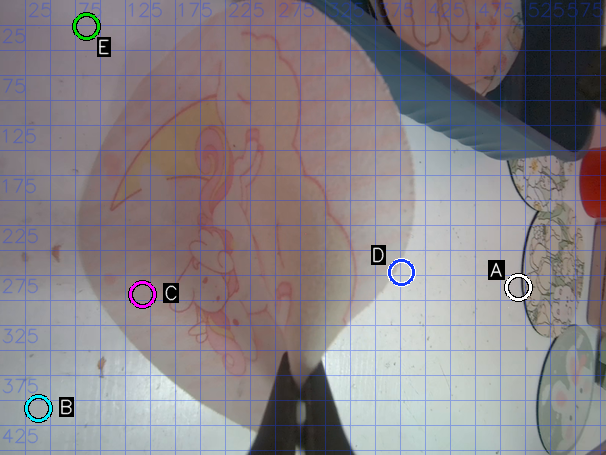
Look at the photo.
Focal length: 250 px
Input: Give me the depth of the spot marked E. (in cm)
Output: 13 cm
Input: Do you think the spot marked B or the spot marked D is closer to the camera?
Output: the spot marked B
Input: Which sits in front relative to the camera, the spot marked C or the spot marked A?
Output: the spot marked C
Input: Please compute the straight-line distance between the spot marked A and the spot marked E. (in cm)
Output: 47 cm
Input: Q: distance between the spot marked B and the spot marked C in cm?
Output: 7 cm
